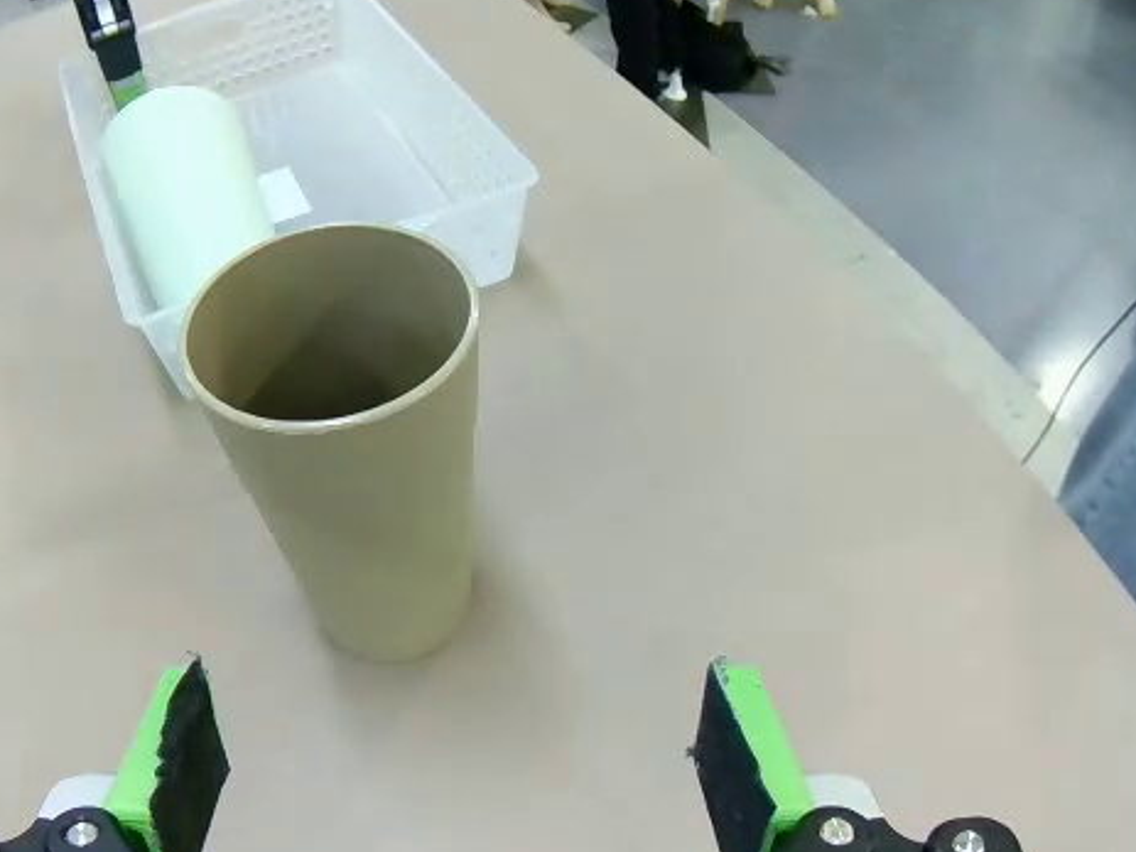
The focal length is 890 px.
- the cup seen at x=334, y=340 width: 2.9in.
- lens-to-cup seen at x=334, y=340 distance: 11.8in.
